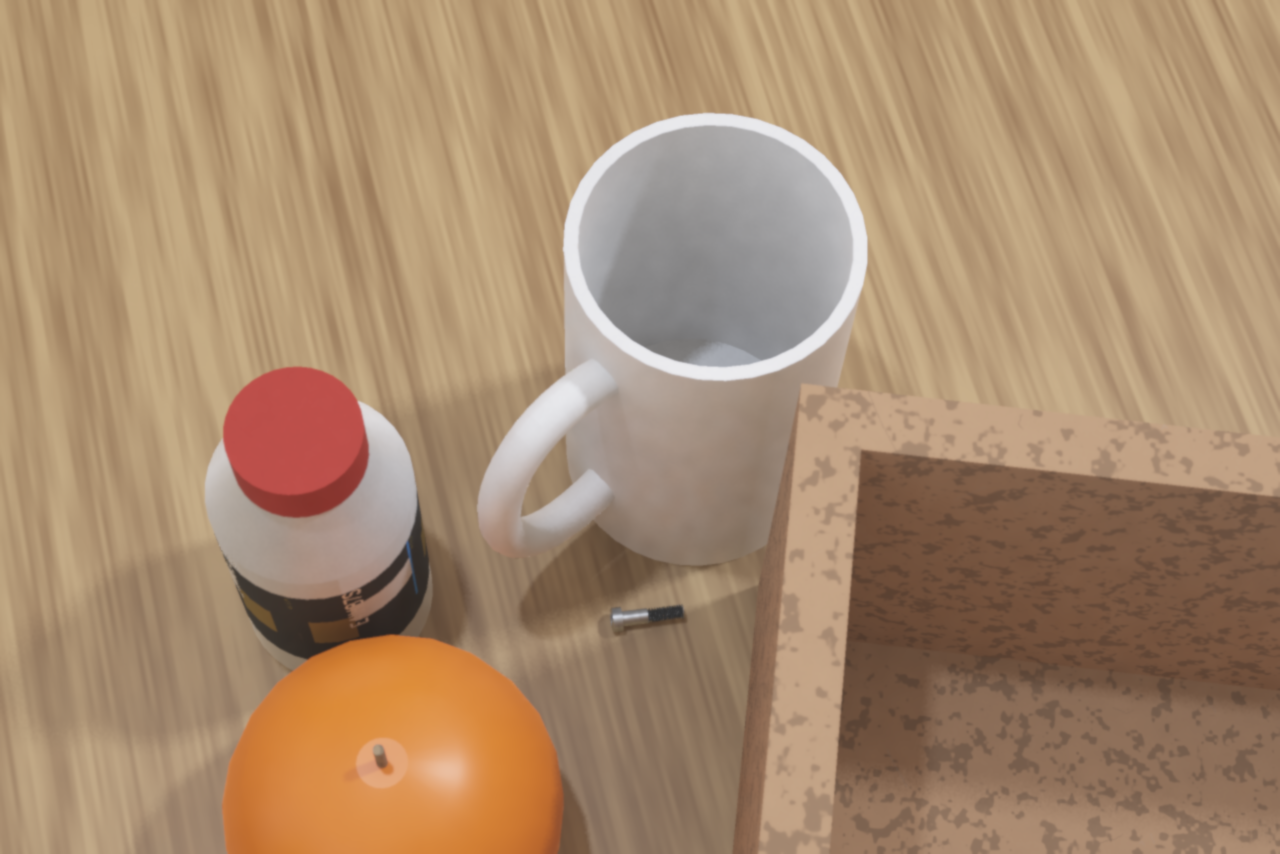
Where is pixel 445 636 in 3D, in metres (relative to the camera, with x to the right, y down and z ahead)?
(-0.049, 0.053, 0.558)

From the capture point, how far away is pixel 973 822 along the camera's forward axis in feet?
1.767

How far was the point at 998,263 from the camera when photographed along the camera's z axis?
60.6cm

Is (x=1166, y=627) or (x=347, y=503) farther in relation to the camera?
(x=1166, y=627)

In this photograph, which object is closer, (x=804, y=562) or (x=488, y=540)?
(x=804, y=562)

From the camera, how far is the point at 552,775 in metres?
0.494

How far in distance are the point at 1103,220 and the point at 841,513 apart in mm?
204

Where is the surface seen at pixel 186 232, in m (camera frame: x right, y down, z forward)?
(-0.124, -0.053, 0.604)

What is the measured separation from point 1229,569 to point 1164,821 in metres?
0.084

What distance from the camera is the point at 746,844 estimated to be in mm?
468

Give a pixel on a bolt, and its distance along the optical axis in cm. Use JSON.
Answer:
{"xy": [643, 616], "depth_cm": 55.6}

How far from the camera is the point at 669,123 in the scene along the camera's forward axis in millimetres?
493

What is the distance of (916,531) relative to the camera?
1.598 ft

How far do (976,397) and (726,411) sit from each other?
0.423ft

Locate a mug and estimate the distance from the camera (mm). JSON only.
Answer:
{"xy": [698, 289], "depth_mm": 564}

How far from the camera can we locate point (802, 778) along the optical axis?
42.2 cm

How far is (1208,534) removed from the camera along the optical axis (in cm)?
47.0

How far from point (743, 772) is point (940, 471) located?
0.353ft
